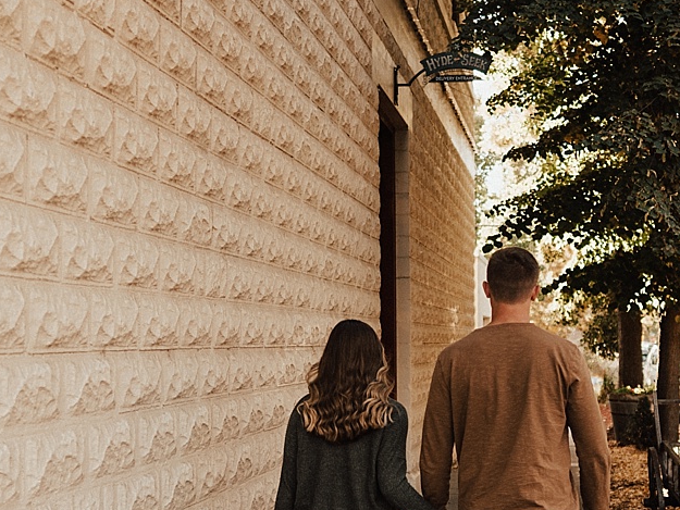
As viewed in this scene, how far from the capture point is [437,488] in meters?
4.27

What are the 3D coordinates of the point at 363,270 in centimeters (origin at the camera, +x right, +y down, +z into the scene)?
(22, 14, 960)

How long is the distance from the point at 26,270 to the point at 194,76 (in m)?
1.82

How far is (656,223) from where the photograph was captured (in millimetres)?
8751

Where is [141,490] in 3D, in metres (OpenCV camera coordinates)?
(-0.82, 0.98, 4.53)

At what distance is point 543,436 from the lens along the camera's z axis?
3995 mm

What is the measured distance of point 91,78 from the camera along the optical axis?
415 centimetres

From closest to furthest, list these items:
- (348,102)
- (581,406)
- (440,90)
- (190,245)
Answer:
(581,406), (190,245), (348,102), (440,90)

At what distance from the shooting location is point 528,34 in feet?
31.7

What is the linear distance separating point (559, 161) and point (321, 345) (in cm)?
516

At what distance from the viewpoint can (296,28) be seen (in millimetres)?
7147

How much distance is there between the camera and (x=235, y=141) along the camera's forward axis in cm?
580

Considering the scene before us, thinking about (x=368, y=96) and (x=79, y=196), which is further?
(x=368, y=96)

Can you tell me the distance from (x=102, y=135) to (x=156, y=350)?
1.01m

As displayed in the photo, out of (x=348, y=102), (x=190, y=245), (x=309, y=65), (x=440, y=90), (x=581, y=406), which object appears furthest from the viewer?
(x=440, y=90)

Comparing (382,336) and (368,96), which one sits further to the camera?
(382,336)

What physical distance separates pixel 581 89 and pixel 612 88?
0.45 metres

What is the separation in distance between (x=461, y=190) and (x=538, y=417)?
51.0ft

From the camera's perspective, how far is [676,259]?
385 inches

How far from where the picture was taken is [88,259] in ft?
13.4

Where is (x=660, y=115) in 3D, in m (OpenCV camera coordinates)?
(2.71, -1.17, 9.02)

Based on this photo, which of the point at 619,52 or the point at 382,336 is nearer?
the point at 619,52

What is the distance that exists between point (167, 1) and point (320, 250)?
322cm
